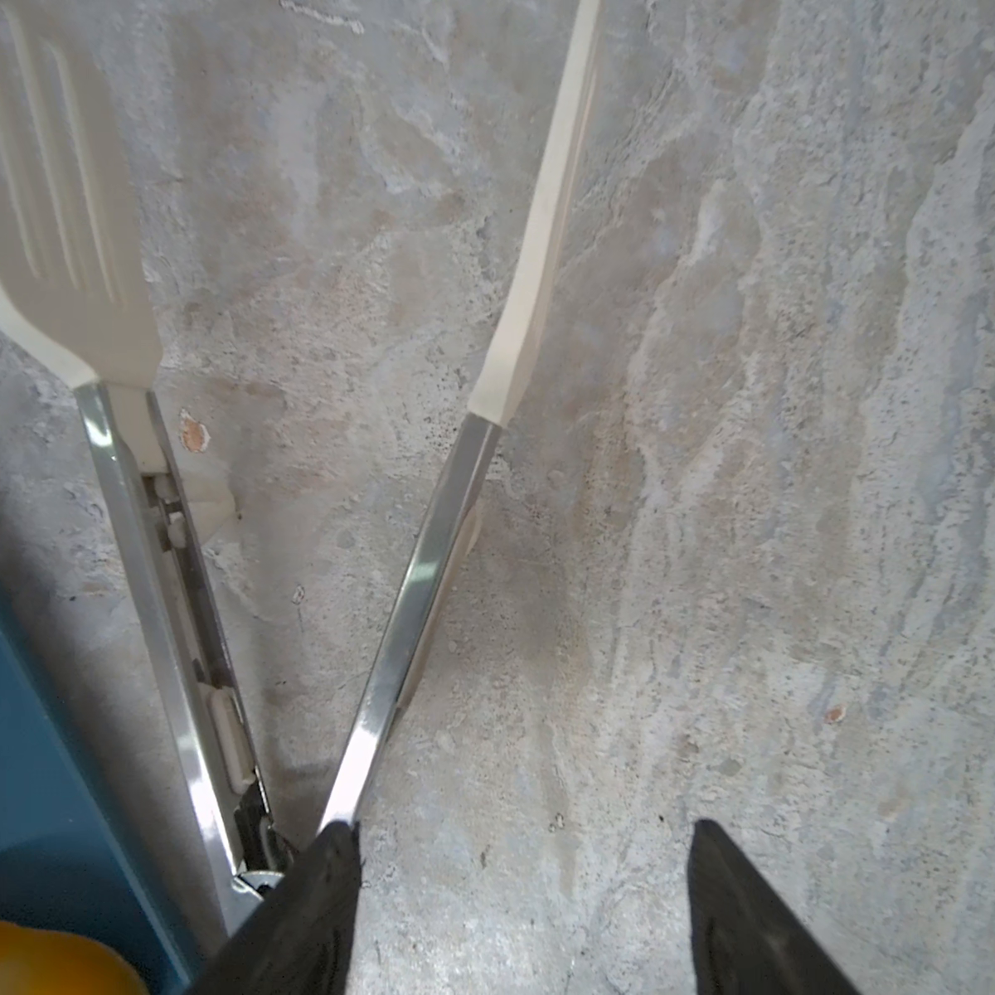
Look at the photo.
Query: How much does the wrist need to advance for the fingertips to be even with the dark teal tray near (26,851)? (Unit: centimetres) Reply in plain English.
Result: The axial distance from the jaws to the dark teal tray near (26,851) is 3.9cm.
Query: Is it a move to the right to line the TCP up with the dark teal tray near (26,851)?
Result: no
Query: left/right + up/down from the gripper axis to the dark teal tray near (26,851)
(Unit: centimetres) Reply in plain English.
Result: In the tool frame, pointing the fingers straight at the dark teal tray near (26,851) calls for a shift of 13.0cm to the left and 5.2cm down.
